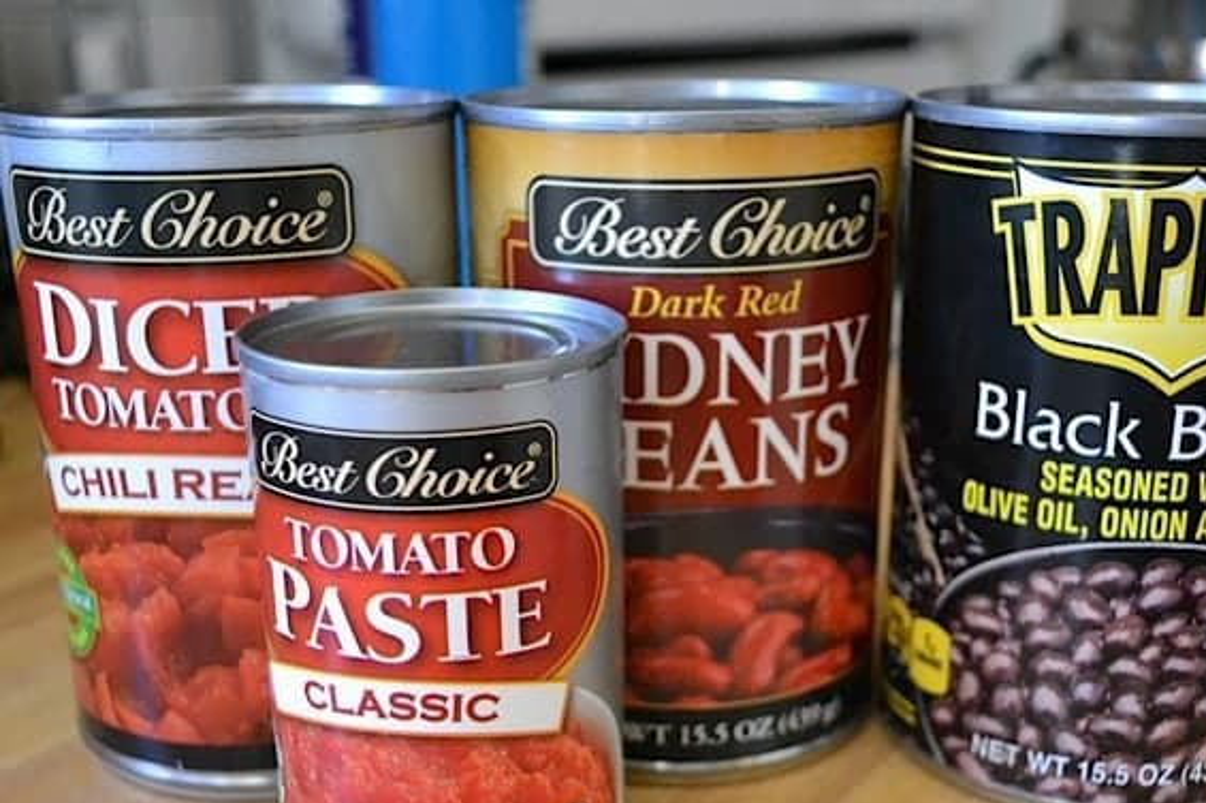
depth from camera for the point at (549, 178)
Approximately 38.9 cm.

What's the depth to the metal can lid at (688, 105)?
Approximately 42.8 cm.

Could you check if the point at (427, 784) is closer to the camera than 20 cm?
No.

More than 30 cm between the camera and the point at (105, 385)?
Yes.

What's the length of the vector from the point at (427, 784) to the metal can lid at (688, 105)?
Approximately 13.4 cm.

